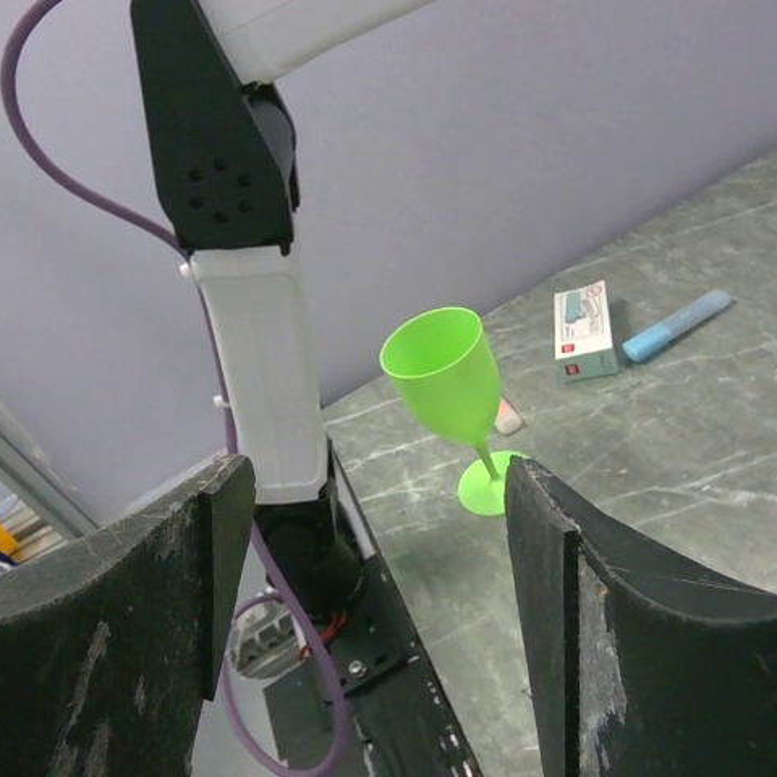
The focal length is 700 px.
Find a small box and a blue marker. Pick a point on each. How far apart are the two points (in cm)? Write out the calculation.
Small box: pixel (586, 355), depth ≈ 66.7 cm
Blue marker: pixel (662, 332), depth ≈ 67.0 cm
Gap across the image ≈ 7.7 cm
Depth gap = 67.0 - 66.7 = 0.3 cm
Distance = sqrt(gap across the image^2 + depth gap^2) = sqrt(7.7^2 + 0.3^2) = 7.7 cm
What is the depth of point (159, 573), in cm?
9.2
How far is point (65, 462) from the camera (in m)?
0.783
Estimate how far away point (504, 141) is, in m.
0.773
